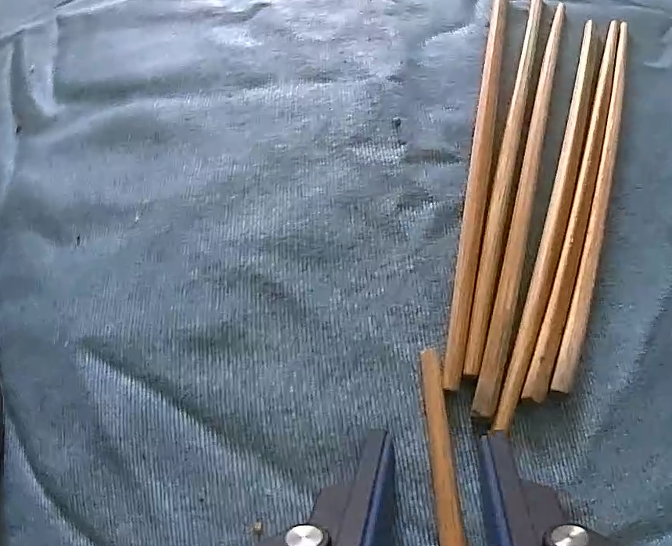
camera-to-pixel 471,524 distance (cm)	11.2
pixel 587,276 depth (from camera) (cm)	14.1
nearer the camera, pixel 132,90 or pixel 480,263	pixel 480,263
